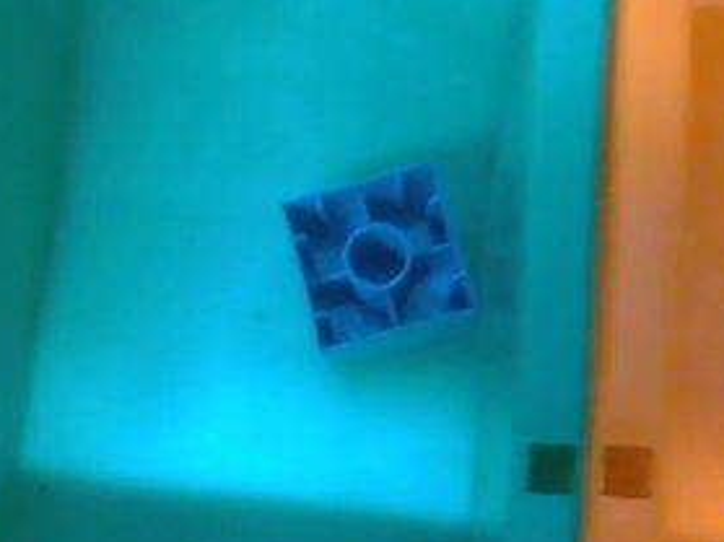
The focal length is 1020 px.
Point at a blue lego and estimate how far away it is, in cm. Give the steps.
Position in the image: (382, 263)
Edges: (359, 184), (402, 342)
Size in the image = sqrt((402 - 359)^2 + (342 - 184)^2) = 164 px
True size ≈ 3.2 cm
Distance from the camera = focal length * true size / size in the image = 1020 * 3.2 / 164 = 19.9 cm
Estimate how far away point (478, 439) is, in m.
0.211
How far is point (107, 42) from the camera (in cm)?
23.1
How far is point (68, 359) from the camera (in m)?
0.221
